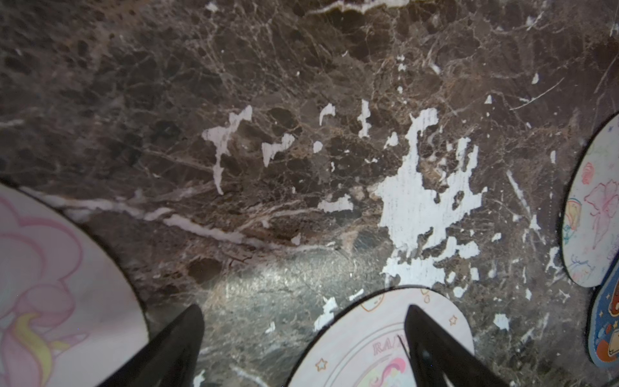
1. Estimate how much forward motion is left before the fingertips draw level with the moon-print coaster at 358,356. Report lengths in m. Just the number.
0.025
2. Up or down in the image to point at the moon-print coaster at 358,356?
down
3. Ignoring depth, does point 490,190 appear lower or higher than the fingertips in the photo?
higher
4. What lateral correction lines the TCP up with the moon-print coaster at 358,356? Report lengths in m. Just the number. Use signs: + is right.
0.039
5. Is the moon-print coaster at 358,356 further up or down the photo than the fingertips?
down
